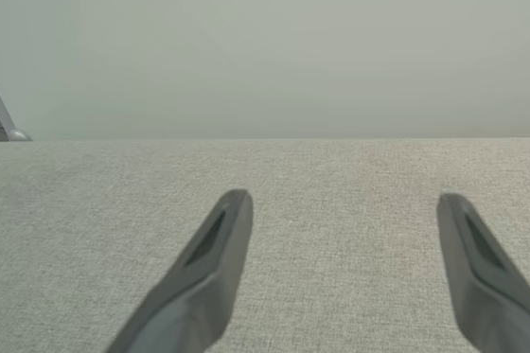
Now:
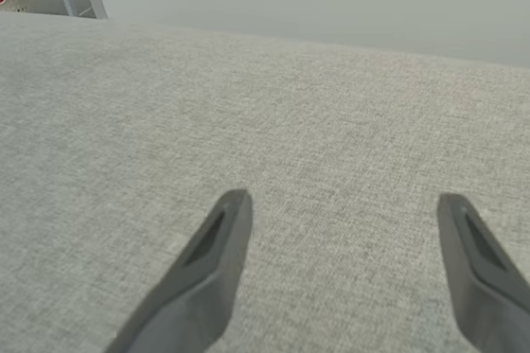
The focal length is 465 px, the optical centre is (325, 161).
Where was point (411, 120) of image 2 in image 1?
[257, 185]
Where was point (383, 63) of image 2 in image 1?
[243, 153]
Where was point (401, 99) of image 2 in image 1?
[253, 174]
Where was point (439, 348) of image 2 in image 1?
[267, 273]
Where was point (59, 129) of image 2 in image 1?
[62, 222]
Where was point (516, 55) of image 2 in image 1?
[340, 121]
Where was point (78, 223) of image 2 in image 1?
[99, 264]
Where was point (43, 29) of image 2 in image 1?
[4, 158]
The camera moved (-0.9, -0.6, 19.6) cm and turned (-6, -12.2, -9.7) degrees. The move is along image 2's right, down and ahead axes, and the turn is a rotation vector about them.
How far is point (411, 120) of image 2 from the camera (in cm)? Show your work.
Match in image 1: (257, 185)
Lens distortion: small
Corrected for the turn = (257, 185) rotated by (6, 12.2, 9.7) degrees = (357, 133)
Shift in x = 357 - 411 = -54 px
Pixels from centre = 357 - 325 = 32 px
Depth = (focal length · move right - pixels from centre · move ahead) / shift = (465 · (-0.9) - 32 · 19.6) / (-54) = (-418.5 - 627.2) / (-54) = -1045.7 / (-54) = 19.4 cm
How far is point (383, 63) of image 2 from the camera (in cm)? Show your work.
Match in image 1: (243, 153)
Lens distortion: small
Corrected for the turn = (243, 153) rotated by (6, 12.2, 9.7) degrees = (349, 99)
Shift in y = 99 - 63 = 36 px
Pixels from centre = 99 - 161 = -62 px
Depth = (focal length · move down - pixels from centre · move ahead) / shift = (465 · (-0.6) - (-62) · 19.6) / 36 = (-279 - (-1215.2)) / 36 = 936.2 / 36 = 26.0 cm
